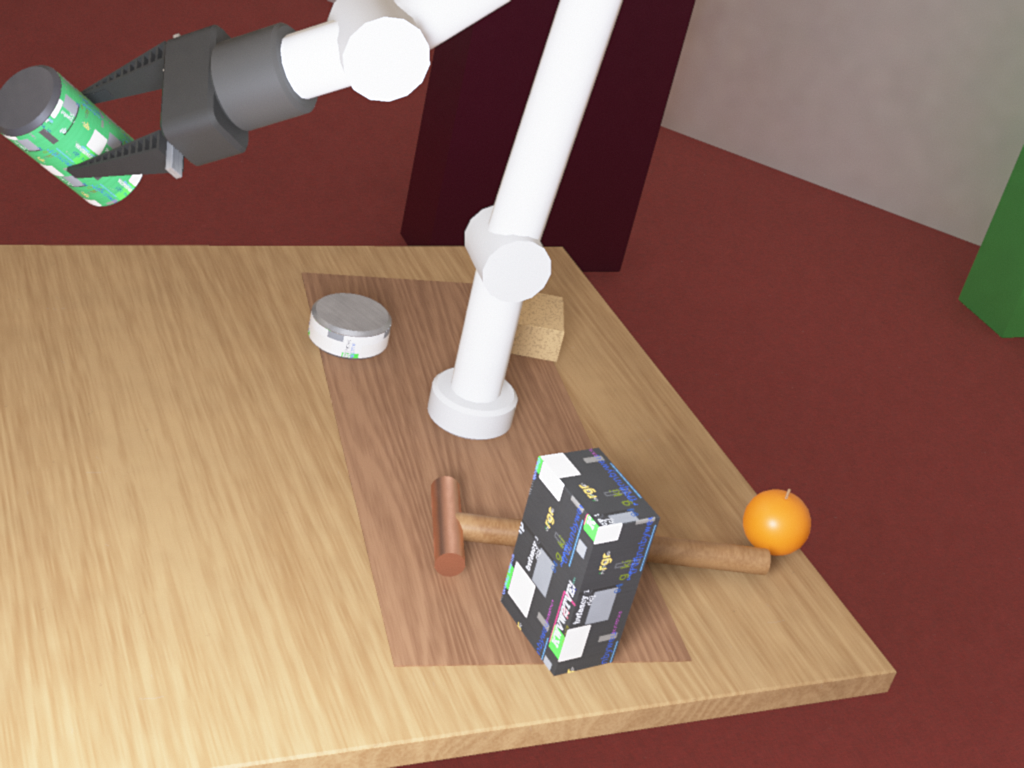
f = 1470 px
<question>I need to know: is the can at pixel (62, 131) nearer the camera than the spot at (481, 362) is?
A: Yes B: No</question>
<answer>A</answer>
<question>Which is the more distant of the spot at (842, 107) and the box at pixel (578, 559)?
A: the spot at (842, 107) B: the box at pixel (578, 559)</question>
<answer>A</answer>
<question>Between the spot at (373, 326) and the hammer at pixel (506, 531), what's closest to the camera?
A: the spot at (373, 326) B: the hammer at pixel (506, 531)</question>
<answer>B</answer>
